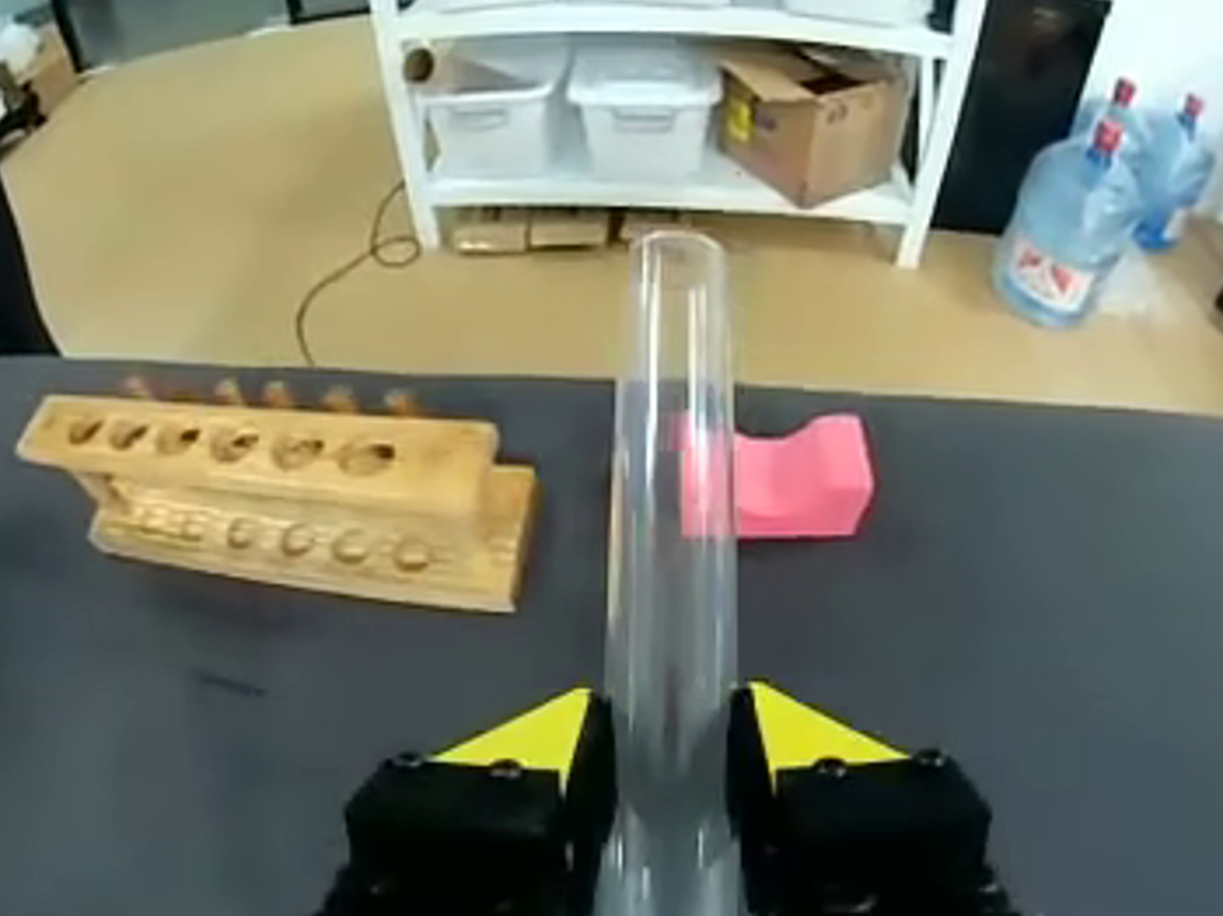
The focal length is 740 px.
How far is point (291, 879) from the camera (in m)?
0.217
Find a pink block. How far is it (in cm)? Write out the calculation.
Location: (784, 477)
Edge pixels: (805, 424), (805, 540)
Size in pixels = 540 - 424 = 116 px
Actual size ~ 5.1 cm
Distance from the camera = focal length * actual size / size in pixels = 740 * 5.1 / 116 = 32.5 cm
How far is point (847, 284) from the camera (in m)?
1.616
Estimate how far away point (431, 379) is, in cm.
38.4
